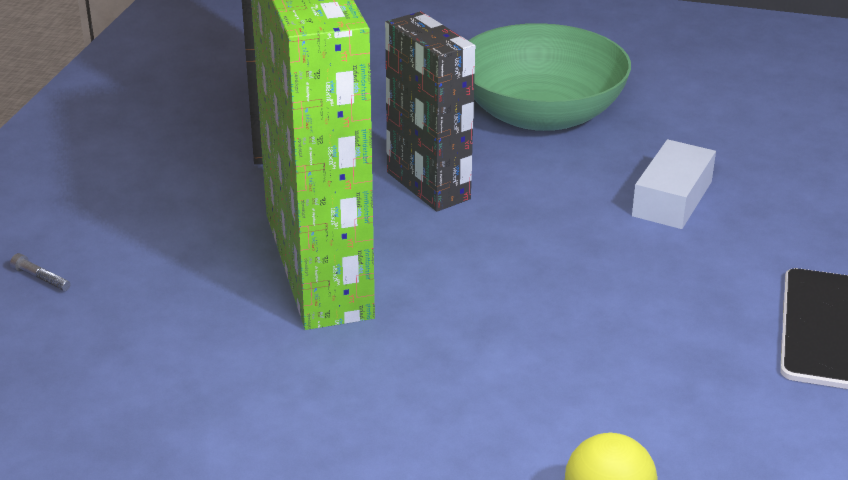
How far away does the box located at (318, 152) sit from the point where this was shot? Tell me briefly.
Somewhere near 1.09m.

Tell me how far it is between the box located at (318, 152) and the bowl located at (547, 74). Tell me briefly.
Best guess: 0.53m.

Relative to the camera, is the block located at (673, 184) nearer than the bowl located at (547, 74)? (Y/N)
Y

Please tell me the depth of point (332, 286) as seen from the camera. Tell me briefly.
Approximately 1.17m.

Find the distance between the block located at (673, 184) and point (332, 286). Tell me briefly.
Approximately 0.37m.

